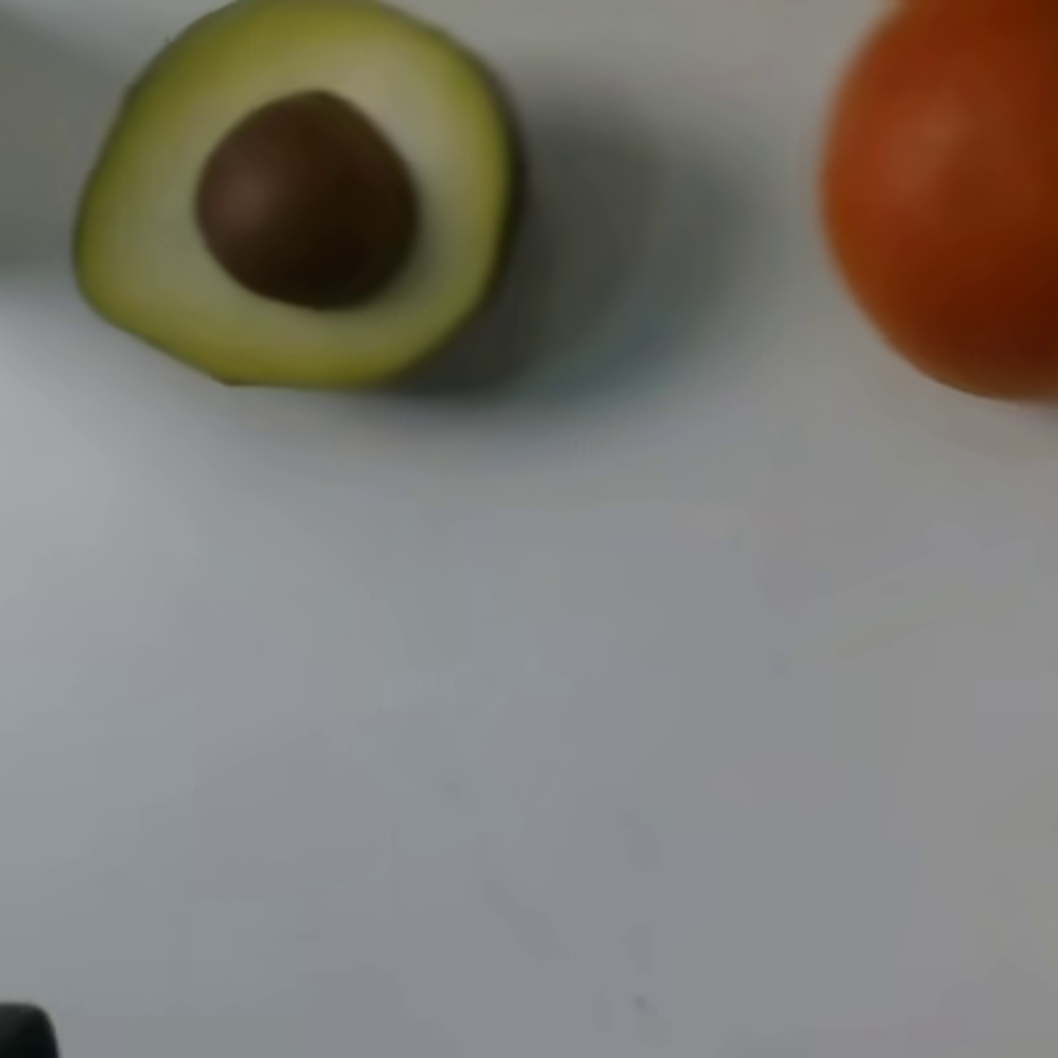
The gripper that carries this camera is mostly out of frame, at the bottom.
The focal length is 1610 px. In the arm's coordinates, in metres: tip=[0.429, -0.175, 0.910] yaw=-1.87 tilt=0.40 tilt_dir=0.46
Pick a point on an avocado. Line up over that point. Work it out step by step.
Avocado: at (302, 191)
Where the gripper would land: (903, 691)
Offset right in the image ≈ -0.098 m
Offset up in the image ≈ 0.087 m
Image right, in the arm's axes = (cos(yaw), sin(yaw)) = (cos(-1.87), sin(-1.87)) = (-0.295, -0.956)
Image up, in the arm's axes = (-sin(yaw), cos(yaw)) = (0.956, -0.295)
Move = offset right × image right + offset up × image up = -0.098 × (-0.295, -0.956) + 0.087 × (0.956, -0.295) = (0.112, 0.068) m
New position = tip + move = (0.429, -0.175) + (0.112, 0.068) = (0.541, -0.107) m
Distance to move = √(0.112² + 0.068²) = 0.131 m
Already lined up (within 0.02 m)? 0.131 ≥ 0.02, so no
